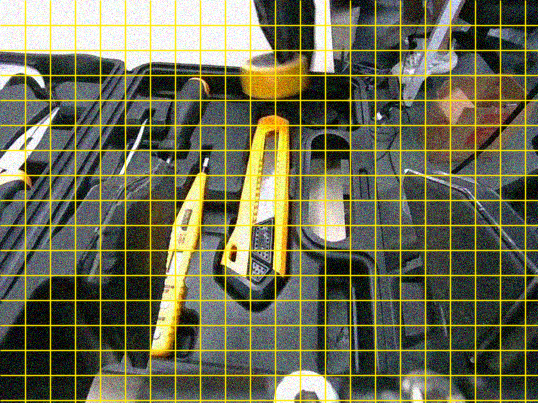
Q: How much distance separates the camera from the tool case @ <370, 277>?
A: 16.8 centimeters.
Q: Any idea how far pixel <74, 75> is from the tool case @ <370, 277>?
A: 29.1 centimeters.
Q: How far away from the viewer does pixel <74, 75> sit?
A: 28.5 centimeters.
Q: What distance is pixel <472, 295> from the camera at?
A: 7.0 centimeters.
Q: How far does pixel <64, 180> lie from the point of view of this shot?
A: 20.6 centimeters.
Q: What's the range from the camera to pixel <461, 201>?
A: 7.2 centimeters.
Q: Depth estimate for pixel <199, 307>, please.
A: 16.6 centimeters.
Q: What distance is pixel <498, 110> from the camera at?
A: 100.5 centimeters.
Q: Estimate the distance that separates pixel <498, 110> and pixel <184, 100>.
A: 109.8 centimeters.
